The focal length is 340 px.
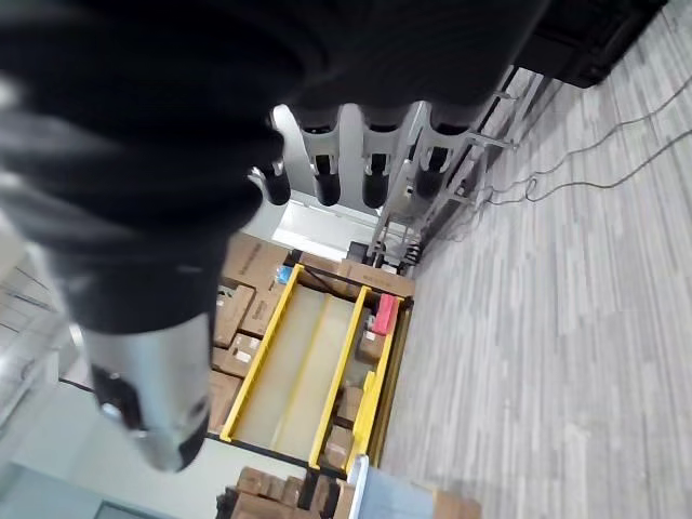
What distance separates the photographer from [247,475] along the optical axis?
8.308ft

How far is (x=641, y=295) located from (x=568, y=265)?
34.1 centimetres

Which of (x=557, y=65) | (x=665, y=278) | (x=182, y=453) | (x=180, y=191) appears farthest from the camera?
(x=557, y=65)

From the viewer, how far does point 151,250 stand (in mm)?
69

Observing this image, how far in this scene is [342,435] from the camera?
2.63 meters

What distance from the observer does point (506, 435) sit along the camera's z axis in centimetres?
117.5

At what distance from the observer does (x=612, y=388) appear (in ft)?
2.65

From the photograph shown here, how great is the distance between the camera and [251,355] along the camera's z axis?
9.145 feet

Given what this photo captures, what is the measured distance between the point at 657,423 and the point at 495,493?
622 mm

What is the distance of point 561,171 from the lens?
1400 mm

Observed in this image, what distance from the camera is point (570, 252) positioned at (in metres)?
1.16

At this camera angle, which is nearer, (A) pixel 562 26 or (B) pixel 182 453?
(B) pixel 182 453

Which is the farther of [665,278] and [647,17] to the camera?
[647,17]

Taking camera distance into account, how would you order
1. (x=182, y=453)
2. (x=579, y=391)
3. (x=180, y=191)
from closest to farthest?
1. (x=180, y=191)
2. (x=182, y=453)
3. (x=579, y=391)

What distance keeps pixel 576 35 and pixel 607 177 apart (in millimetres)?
577

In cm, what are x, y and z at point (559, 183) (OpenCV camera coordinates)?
(92.6, -38.0, 138.0)

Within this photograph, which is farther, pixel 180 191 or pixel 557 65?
pixel 557 65

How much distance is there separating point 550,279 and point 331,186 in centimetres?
127.3

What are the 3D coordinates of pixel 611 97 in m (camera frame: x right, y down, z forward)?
(1.008, -0.643, 1.214)

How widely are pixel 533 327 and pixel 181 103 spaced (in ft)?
4.59

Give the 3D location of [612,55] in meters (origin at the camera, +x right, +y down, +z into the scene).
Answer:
(1.031, -0.809, 1.228)

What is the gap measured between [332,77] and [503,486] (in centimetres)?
135.7

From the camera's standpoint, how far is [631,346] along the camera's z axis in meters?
0.80
